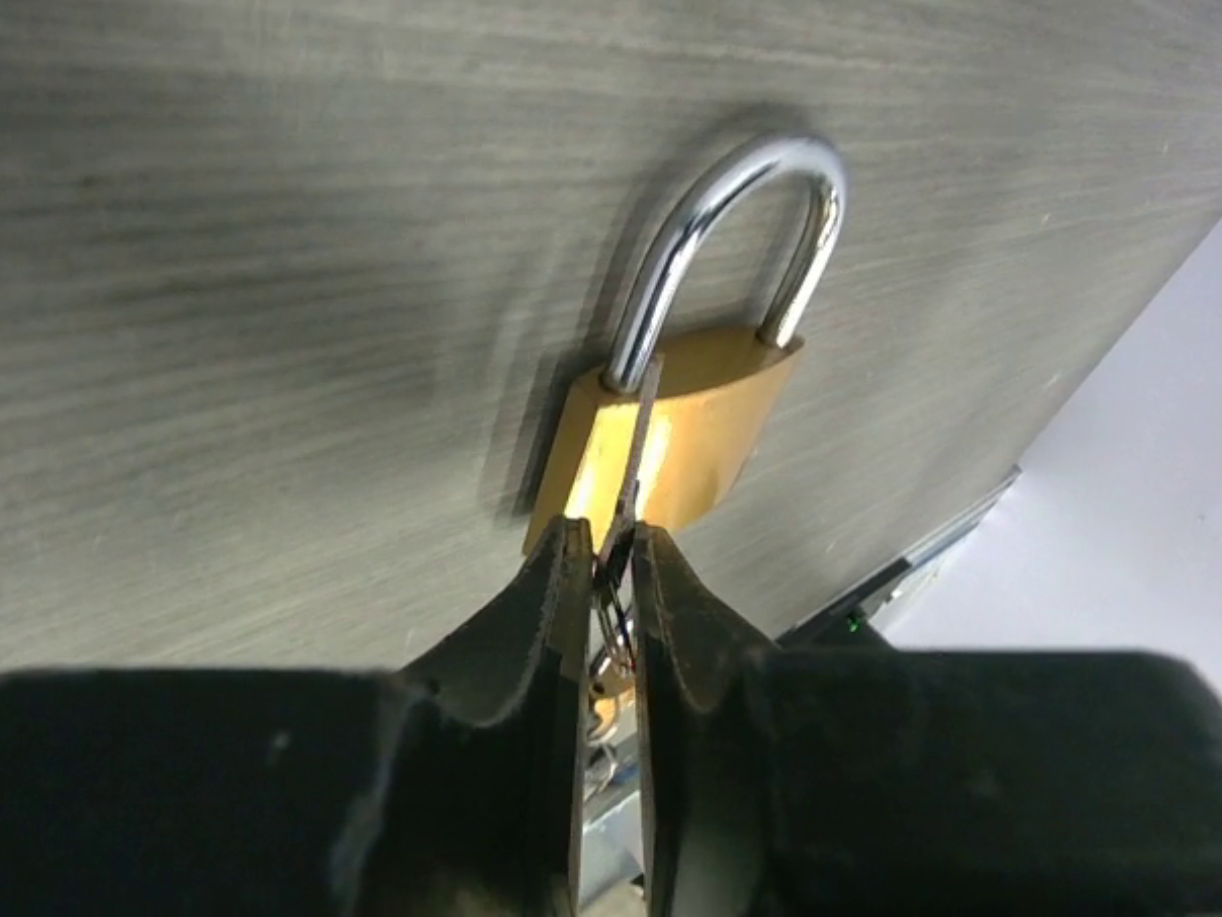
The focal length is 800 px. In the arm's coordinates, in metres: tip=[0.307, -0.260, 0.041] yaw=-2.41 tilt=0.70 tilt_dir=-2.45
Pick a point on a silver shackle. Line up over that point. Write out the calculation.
Silver shackle: pixel (777, 156)
Spot straight below the gripper: (560, 480)
Gap right in the image ~ 0.053 m
Gap up in the image ~ 0.050 m
Image right, in the arm's axes = (cos(yaw), sin(yaw)) = (cos(-2.41), sin(-2.41)) = (-0.744, -0.668)
Image up, in the arm's axes = (-sin(yaw), cos(yaw)) = (0.668, -0.744)
Move = gap right * image right + gap up * image up = 0.053 * (-0.744, -0.668) + 0.050 * (0.668, -0.744) = (-0.006, -0.073) m
Goal = tip + move = (0.307, -0.260) + (-0.006, -0.073) = (0.301, -0.333) m
Length of the move = sqrt((-0.006)**2 + (-0.073)**2) = 0.073 m
Already lined up (within 0.02 m)? 0.073 >= 0.02, so no
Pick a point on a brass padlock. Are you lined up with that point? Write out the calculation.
Brass padlock: pixel (723, 379)
Spot straight below the gripper: (560, 480)
Gap right in the image ~ 0.040 m
Gap up in the image ~ 0.006 m
Image right, in the arm's axes = (cos(yaw), sin(yaw)) = (cos(-2.41), sin(-2.41)) = (-0.744, -0.668)
Image up, in the arm's axes = (-sin(yaw), cos(yaw)) = (0.668, -0.744)
Move = gap right * image right + gap up * image up = 0.040 * (-0.744, -0.668) + 0.006 * (0.668, -0.744) = (-0.026, -0.031) m
Goal = tip + move = (0.307, -0.260) + (-0.026, -0.031) = (0.281, -0.291) m
Length of the move = sqrt((-0.026)**2 + (-0.031)**2) = 0.040 m
Lined up (within 0.02 m)? 0.040 >= 0.02, so no
